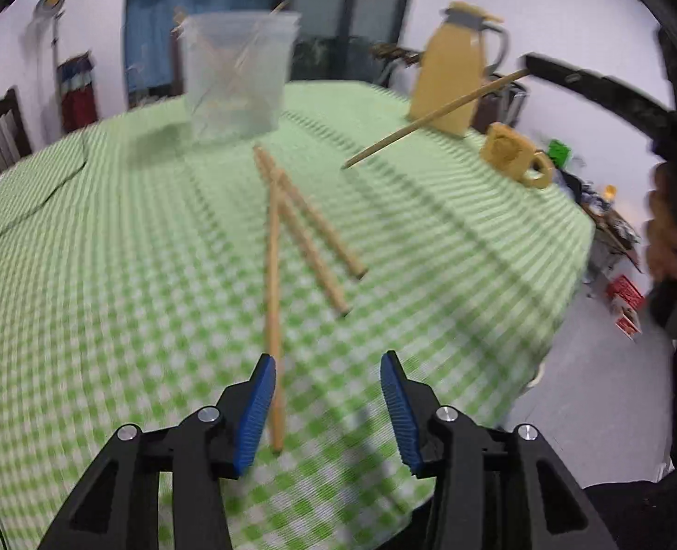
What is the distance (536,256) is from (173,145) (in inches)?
18.17

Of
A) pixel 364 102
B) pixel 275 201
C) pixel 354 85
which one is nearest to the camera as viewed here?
pixel 275 201

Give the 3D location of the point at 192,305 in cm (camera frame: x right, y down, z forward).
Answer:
(-8.6, 1.7, 15.3)

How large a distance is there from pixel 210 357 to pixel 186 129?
378 millimetres

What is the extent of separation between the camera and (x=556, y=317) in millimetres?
199

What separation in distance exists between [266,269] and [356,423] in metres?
0.109

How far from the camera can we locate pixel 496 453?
0.201ft

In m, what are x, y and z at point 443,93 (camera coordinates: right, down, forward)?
(0.210, -0.360, 0.455)

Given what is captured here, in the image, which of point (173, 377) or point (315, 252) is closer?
point (173, 377)

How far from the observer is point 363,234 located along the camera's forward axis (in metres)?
0.225

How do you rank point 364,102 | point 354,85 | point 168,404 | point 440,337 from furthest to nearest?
point 354,85 → point 364,102 → point 440,337 → point 168,404

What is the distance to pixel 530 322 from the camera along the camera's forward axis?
0.189m

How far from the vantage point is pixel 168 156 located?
28.2cm

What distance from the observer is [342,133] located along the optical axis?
38.3 cm

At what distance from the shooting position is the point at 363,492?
0.100m

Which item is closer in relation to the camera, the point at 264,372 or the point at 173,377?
the point at 264,372

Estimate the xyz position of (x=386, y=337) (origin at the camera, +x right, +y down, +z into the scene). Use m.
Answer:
(0.028, 0.036, 0.162)

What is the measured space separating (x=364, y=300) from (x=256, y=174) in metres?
0.176

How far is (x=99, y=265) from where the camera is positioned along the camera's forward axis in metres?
0.158

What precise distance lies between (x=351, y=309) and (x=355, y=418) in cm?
6.7

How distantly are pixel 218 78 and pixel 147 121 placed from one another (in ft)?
0.788

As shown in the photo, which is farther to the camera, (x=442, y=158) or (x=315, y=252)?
(x=442, y=158)

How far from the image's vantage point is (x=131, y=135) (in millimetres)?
332
